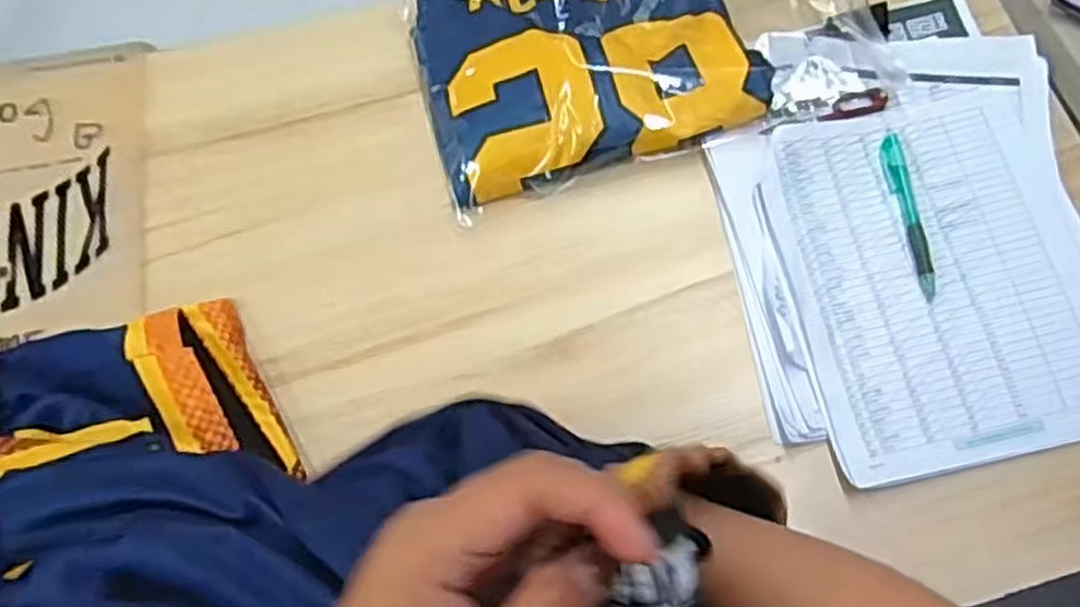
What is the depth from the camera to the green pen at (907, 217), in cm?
60.4
